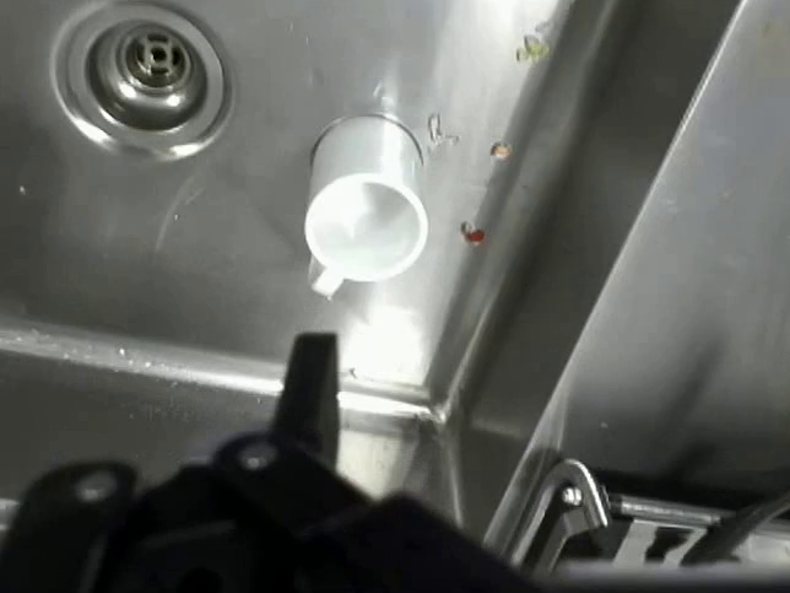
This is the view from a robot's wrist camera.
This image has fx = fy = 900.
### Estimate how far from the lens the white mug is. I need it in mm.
622 mm

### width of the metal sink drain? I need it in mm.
122 mm

